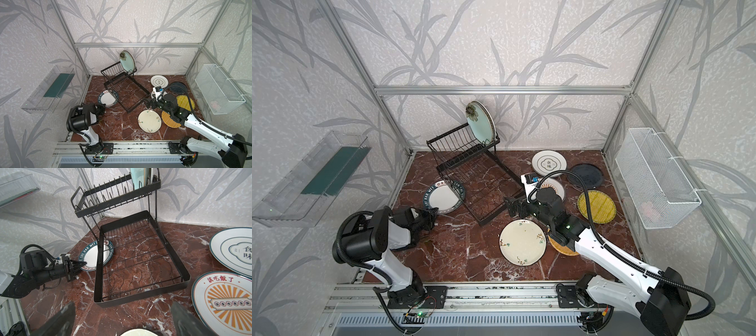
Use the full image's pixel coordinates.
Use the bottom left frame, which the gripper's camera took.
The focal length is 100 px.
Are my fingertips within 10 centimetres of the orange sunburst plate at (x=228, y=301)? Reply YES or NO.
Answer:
NO.
